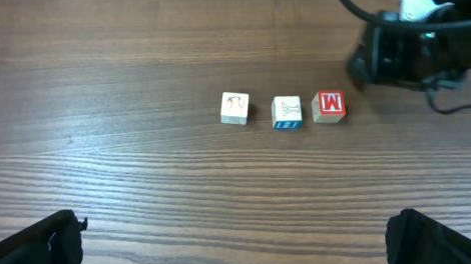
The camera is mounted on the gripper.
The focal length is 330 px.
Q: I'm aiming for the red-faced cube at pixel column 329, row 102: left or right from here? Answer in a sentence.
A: To line up with the red-faced cube at pixel column 329, row 102, the gripper must shift right.
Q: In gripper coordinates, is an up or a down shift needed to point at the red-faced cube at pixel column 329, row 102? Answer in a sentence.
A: For pointing at the red-faced cube at pixel column 329, row 102, the required vertical shift in the end effector's frame is down.
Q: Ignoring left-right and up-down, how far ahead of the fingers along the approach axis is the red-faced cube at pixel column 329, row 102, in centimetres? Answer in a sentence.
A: Along the tool axis, the red-faced cube at pixel column 329, row 102 sits beyond the tool tip by 27.4 cm.
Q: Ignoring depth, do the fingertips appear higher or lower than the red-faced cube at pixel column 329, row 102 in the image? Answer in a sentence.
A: In the image, the fingertips appear lower than the red-faced cube at pixel column 329, row 102.
